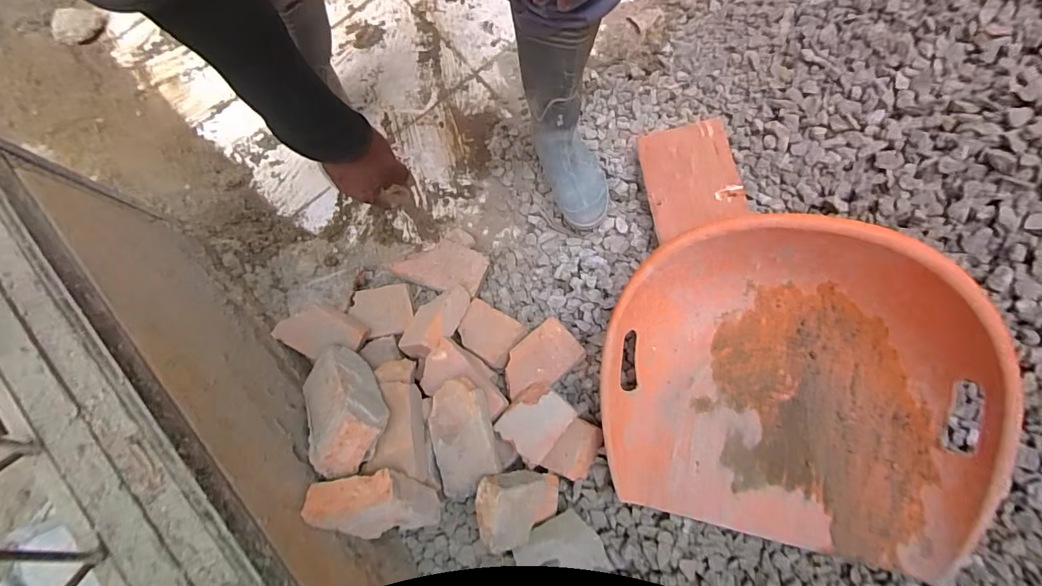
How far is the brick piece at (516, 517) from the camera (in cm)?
65.3
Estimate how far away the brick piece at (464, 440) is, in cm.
65.4
